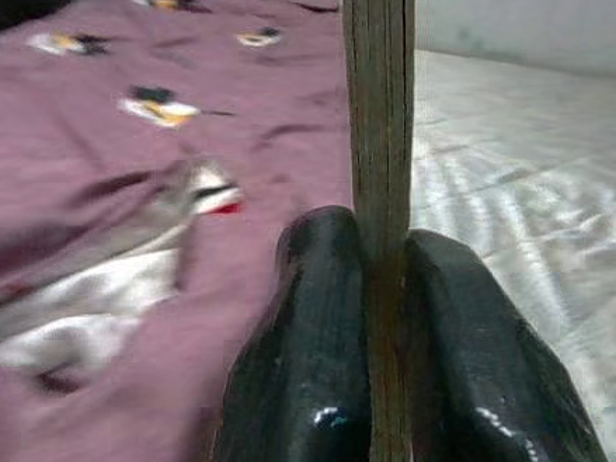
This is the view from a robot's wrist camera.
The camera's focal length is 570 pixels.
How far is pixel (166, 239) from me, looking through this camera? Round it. Maybe 0.32 m.
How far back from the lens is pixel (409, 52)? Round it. Approximately 0.08 m.
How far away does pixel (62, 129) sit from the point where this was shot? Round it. Estimated at 0.57 m.
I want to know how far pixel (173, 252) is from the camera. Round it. 0.30 m or so.
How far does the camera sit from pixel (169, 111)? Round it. Close to 0.65 m.
